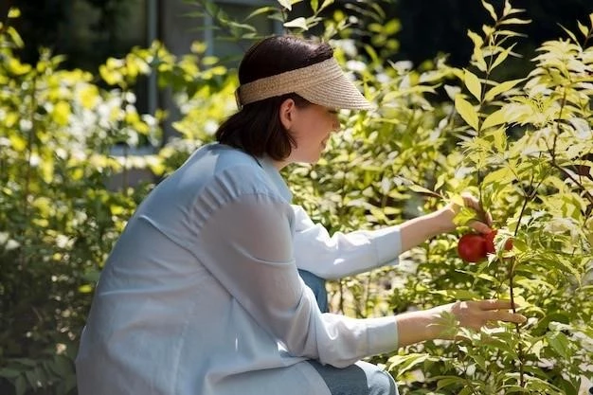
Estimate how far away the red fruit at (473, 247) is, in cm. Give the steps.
Edge pixels: (471, 232), (471, 262)
Physical size ~ 7.1 cm
Apparent size = 262 - 232 = 30 px
Focal length ~ 1860 px
Distance from the camera = focal length * physical size / apparent size = 1860 * 7.1 / 30 = 440.2 cm
